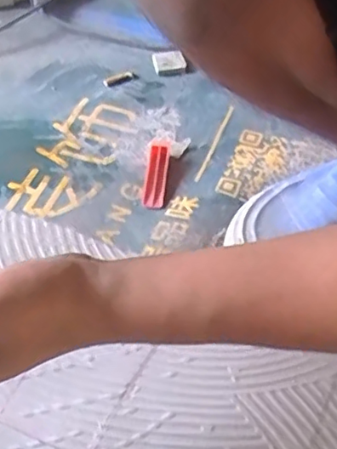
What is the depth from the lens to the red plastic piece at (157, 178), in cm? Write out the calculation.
Opposite edges: (160, 139), (151, 209)
True size parallel to the image plane ≈ 7.8 cm
Size in pixels = √((160 − 151)² + (209 − 139)²) = 71 px
Focal length ≈ 590 px
Depth = focal length × true size ÷ size in pixels = 590 × 7.8 ÷ 71 = 64.8 cm
